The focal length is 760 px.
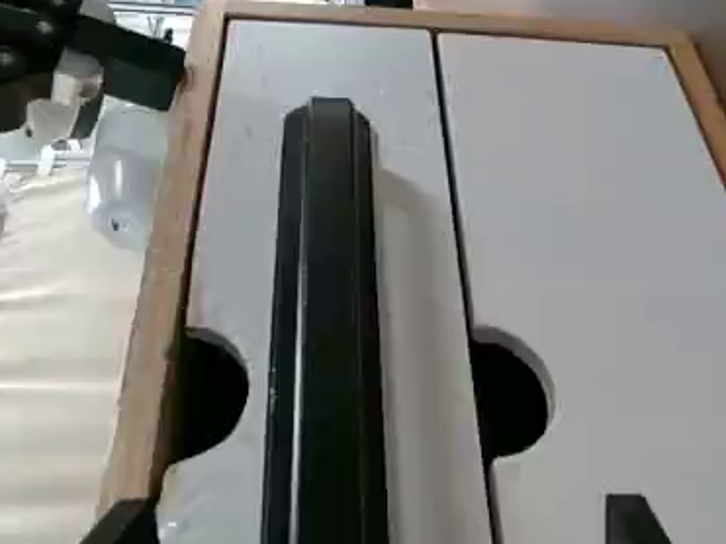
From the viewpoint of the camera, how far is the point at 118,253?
1752 millimetres

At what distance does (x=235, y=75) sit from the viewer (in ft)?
0.927

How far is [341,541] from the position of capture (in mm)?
151

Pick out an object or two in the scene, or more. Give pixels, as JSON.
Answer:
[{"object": "drawer", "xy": [388, 406]}]

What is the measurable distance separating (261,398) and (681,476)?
11.4 centimetres

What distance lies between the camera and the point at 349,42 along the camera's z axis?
300 mm

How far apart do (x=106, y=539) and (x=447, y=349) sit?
111 mm

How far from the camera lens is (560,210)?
0.253m

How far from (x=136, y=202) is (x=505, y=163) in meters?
0.580

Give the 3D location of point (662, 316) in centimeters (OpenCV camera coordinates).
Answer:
(9.3, 1.4, 22.9)

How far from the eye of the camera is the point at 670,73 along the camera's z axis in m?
0.304

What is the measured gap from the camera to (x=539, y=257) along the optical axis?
240 millimetres

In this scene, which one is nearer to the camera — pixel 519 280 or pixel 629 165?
pixel 519 280

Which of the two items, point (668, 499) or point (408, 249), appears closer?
point (668, 499)

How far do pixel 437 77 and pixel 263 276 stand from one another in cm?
11.7

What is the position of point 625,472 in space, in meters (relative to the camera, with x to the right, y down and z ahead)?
(0.070, 0.053, 0.198)

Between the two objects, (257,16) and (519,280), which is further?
(257,16)

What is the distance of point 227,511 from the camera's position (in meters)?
0.187
